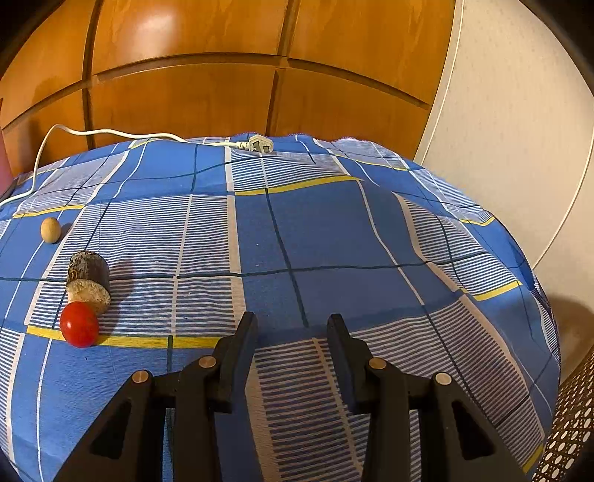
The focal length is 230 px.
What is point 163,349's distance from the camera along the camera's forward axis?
0.329 ft

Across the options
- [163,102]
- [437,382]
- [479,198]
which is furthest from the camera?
[479,198]

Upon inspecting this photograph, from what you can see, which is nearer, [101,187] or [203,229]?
[203,229]

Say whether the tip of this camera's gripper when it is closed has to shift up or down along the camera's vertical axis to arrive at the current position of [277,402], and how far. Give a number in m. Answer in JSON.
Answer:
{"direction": "down", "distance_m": 0.031}

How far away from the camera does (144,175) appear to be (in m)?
0.227

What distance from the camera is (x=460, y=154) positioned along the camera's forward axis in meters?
0.384

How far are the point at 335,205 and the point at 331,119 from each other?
0.307 meters

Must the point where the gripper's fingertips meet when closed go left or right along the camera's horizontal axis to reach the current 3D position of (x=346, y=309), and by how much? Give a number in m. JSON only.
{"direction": "right", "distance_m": 0.033}

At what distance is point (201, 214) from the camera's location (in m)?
0.189

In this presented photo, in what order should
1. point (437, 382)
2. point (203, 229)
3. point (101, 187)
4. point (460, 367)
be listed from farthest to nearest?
point (101, 187), point (203, 229), point (460, 367), point (437, 382)

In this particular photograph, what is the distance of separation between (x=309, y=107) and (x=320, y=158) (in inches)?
5.80

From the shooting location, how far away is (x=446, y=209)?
1.035ft

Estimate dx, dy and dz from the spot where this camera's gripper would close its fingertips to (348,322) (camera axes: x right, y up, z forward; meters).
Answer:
(0.034, -0.003, 0.006)

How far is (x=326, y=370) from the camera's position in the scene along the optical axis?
10.9 cm

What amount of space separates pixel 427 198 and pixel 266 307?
328 millimetres

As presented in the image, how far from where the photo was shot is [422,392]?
0.204 ft

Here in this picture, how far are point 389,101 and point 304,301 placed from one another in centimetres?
50.7

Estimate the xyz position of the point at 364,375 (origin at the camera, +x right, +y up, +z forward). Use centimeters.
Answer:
(2.6, -4.2, 7.2)

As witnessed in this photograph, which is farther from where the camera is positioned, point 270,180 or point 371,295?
point 270,180

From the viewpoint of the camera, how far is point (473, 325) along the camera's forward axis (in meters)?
0.130

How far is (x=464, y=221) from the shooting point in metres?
0.301

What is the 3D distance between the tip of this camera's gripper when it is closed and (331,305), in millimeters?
29

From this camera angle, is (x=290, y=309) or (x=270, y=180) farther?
(x=270, y=180)

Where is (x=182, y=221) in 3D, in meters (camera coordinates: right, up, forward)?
(-0.095, 0.032, 0.180)

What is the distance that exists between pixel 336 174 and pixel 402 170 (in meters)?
0.245

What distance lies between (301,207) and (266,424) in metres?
0.184

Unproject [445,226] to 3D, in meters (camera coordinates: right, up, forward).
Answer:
(0.165, 0.035, 0.204)
